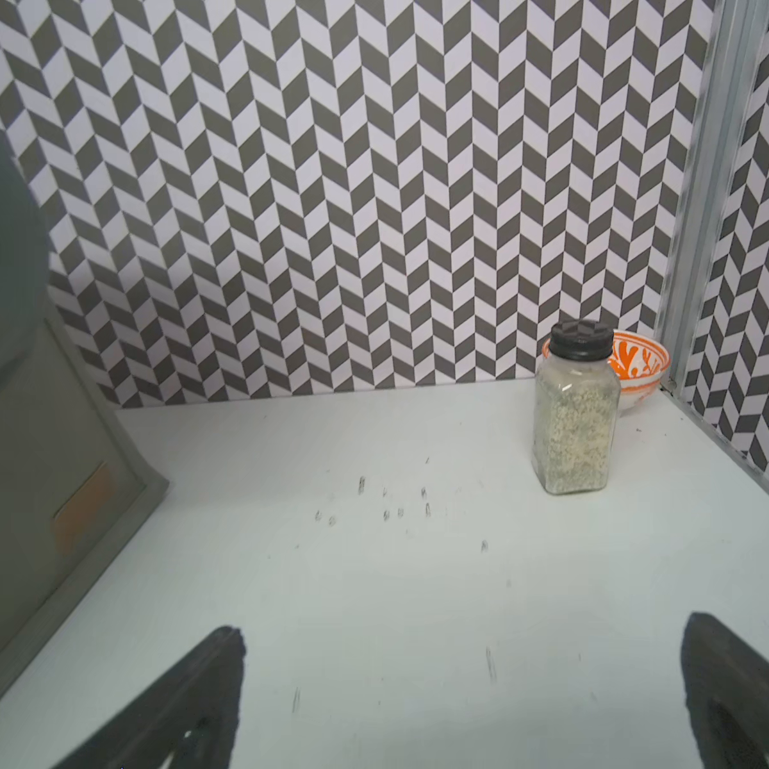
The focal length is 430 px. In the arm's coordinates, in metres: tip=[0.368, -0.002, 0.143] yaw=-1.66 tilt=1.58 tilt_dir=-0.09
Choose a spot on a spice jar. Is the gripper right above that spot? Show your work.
Spice jar: pixel (578, 418)
Where the gripper would land: below the picture
Offset right in the picture ≈ 0.107 m
Offset up in the picture ≈ 0.203 m
Picture right, in the arm's axes = (cos(yaw), sin(yaw)) = (cos(-1.66), sin(-1.66)) = (-0.089, -0.996)
Picture up, in the arm's axes = (-sin(yaw), cos(yaw)) = (0.996, -0.089)
Move = offset right × picture right + offset up × picture up = 0.107 × (-0.089, -0.996) + 0.203 × (0.996, -0.089) = (0.193, -0.125) m
Goal = tip + move = (0.368, -0.002) + (0.193, -0.125) = (0.561, -0.127) m
Distance to move = √(0.193² + (-0.125)²) = 0.230 m
Lined up (within 0.02 m)? 0.230 ≥ 0.02, so no
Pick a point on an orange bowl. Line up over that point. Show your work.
Orange bowl: pixel (641, 372)
Where the gripper would land: below the picture
Offset right in the picture ≈ 0.215 m
Offset up in the picture ≈ 0.336 m
Picture right, in the arm's axes = (cos(yaw), sin(yaw)) = (cos(-1.66), sin(-1.66)) = (-0.089, -0.996)
Picture up, in the arm's axes = (-sin(yaw), cos(yaw)) = (0.996, -0.089)
Move = offset right × picture right + offset up × picture up = 0.215 × (-0.089, -0.996) + 0.336 × (0.996, -0.089) = (0.316, -0.244) m
Goal = tip + move = (0.368, -0.002) + (0.316, -0.244) = (0.684, -0.246) m
Distance to move = √(0.316² + (-0.244)²) = 0.399 m
Lined up before moving (within 0.02 m)? 0.399 ≥ 0.02, so no
